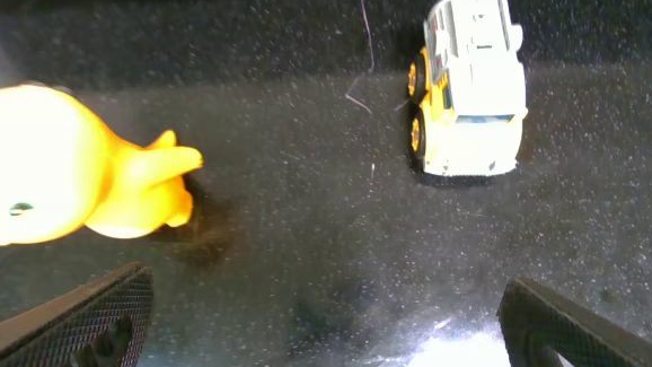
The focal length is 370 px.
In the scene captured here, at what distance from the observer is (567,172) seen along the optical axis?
0.838 feet

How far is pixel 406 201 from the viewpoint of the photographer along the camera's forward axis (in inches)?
10.10

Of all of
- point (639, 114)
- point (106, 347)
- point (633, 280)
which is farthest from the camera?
point (639, 114)

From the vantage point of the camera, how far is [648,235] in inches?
9.45

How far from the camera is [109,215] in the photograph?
0.18 metres

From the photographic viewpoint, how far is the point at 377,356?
229 millimetres

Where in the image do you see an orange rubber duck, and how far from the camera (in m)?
(56, 181), 0.147 m

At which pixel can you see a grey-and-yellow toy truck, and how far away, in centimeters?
(468, 90), 20.4 centimeters

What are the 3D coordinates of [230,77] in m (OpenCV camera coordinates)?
(-0.079, -0.087, 0.297)

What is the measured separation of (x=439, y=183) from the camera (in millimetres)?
259

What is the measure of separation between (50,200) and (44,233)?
0.01 m

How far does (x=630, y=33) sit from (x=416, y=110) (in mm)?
170

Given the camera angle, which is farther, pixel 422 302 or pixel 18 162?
pixel 422 302

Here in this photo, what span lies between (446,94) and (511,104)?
0.03 m

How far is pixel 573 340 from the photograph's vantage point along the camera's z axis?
74mm

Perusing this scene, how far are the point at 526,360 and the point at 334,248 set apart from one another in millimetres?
167

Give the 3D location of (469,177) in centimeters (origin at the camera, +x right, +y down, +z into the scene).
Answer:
(10.0, -0.4, 25.8)

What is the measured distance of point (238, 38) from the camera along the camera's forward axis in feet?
1.01

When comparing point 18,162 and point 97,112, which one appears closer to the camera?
point 18,162
